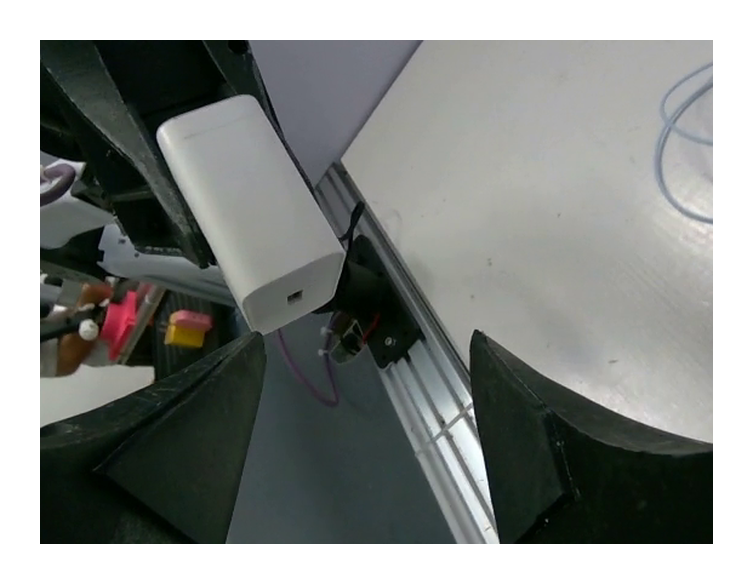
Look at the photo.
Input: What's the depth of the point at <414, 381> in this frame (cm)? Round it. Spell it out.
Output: fifty-three centimetres
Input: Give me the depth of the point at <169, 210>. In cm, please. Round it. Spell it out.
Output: fifteen centimetres
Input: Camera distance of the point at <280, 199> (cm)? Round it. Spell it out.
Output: thirteen centimetres
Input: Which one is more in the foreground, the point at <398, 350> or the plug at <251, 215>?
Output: the plug at <251, 215>
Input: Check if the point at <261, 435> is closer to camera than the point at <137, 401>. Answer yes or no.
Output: no
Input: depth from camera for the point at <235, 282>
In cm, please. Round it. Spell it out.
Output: thirteen centimetres
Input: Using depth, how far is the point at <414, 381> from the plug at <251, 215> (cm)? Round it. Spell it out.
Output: forty-three centimetres
